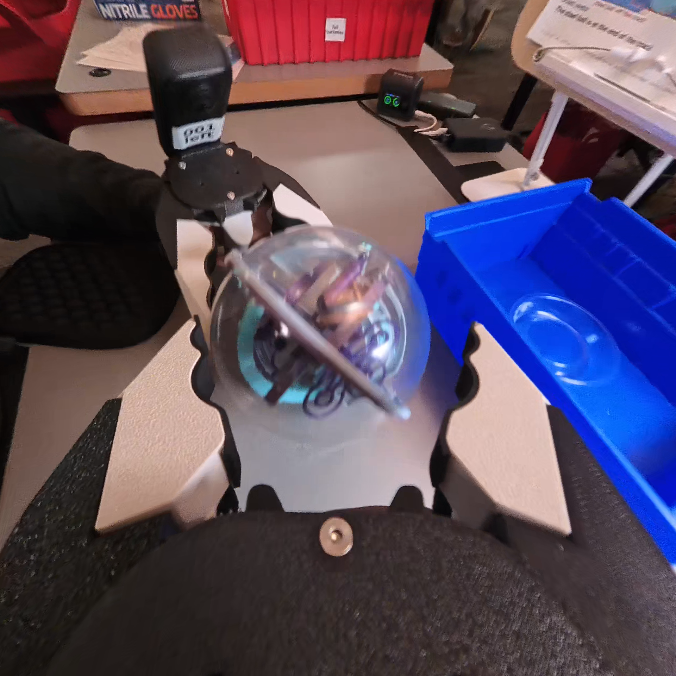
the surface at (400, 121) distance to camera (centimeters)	56.7
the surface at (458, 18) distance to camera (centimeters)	295.4
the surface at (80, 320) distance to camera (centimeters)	28.0
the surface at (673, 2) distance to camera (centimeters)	25.1
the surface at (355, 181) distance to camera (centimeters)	45.8
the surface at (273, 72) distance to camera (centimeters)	55.0
